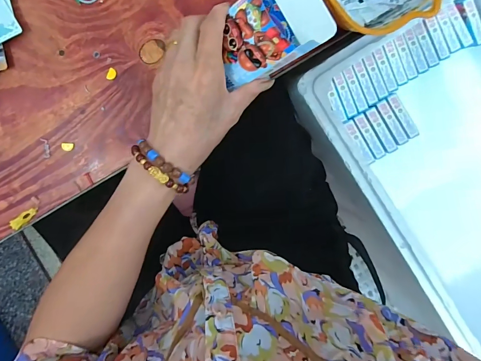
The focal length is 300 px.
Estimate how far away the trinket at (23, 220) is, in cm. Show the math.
Endpoints: (10, 228), (37, 209)
True span: about 3.7 cm
Span in the image = sqrt((37 - 10)^2 + (228 - 209)^2) = 33 px
Distance from the camera = focal length * true span / span in the image = 300 * 3.7 / 33 = 33.6 cm
